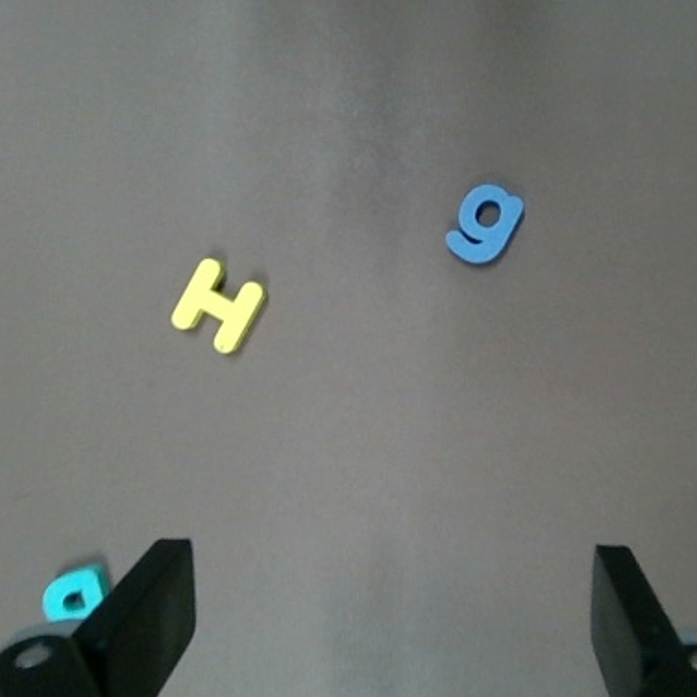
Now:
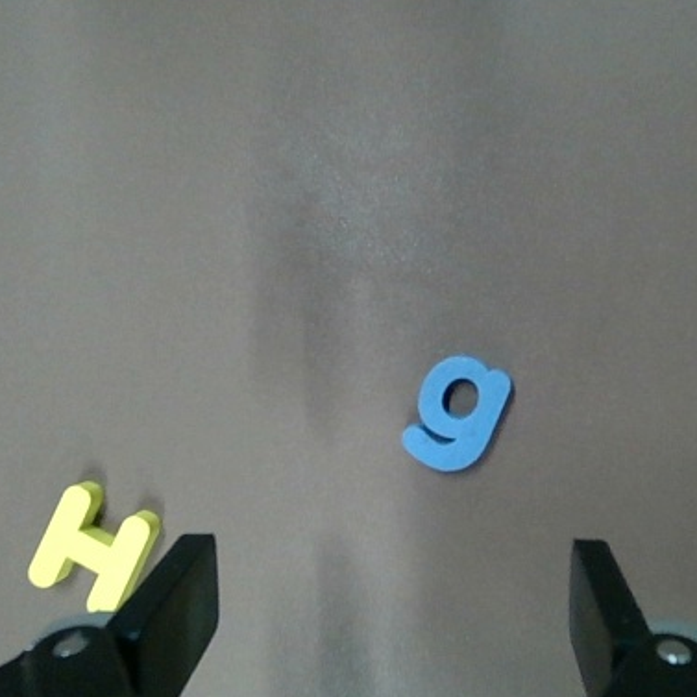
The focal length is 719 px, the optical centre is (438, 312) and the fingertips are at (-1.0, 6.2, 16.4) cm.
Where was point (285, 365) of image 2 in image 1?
[363, 184]
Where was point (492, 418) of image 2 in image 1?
[509, 228]
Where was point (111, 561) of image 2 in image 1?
[233, 312]
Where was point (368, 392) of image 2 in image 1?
[422, 207]
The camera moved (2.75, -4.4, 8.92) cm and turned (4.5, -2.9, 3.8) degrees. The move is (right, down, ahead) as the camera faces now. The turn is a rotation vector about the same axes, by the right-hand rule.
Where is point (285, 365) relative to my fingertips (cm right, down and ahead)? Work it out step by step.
In image 1: (363, 184)
Lens distortion: small
Without the rotation = (363, 184) rotated by (-4.5, 2.9, -3.8) degrees = (394, 246)
Disparity in y = 246 − 365 = -119 px
Pixels from centre = 246 − 312 = -66 px
Depth = (focal length × move down − pixels from centre × move ahead) ÷ disparity = (719 × (-4.4) − (-66) × 8.92) ÷ (-119) = (-3163.6 − (-588.72)) ÷ (-119) = -2574.88 ÷ (-119) = 21.6 cm
Right of the camera = (x − centre x) × depth ÷ focal length = (285 − 438) × 21.6 ÷ 719 = -4.6 cm
Down from the camera = (y − centre y) × depth ÷ focal length = (365 − 312) × 21.6 ÷ 719 = 1.6 cm
From the fingertips = (right, down, depth) − fingertips = (-4.6, 1.6, 21.6) − (-1.0, 6.2, 16.4) = (-3.6, -4.6, 5.2) cm
Is that point where the fingertips would close? no
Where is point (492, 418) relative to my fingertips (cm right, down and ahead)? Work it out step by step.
In image 1: (509, 228)
Lens distortion: small
Without the rotation = (509, 228) rotated by (-4.5, 2.9, -3.8) degrees = (542, 279)
Disparity in y = 279 − 418 = -139 px
Pixels from centre = 279 − 312 = -33 px
Depth = (focal length × move down − pixels from centre × move ahead) ÷ disparity = (719 × (-4.4) − (-33) × 8.92) ÷ (-139) = (-3163.6 − (-294.36)) ÷ (-139) = -2869.24 ÷ (-139) = 20.6 cm
Right of the camera = (x − centre x) × depth ÷ focal length = (492 − 438) × 20.6 ÷ 719 = 1.5 cm
Down from the camera = (y − centre y) × depth ÷ focal length = (418 − 312) × 20.6 ÷ 719 = 3.0 cm
From the fingertips = (right, down, depth) − fingertips = (1.5, 3.0, 20.6) − (-1.0, 6.2, 16.4) = (2.5, -3.2, 4.2) cm
Is that point where the fingertips would close? no
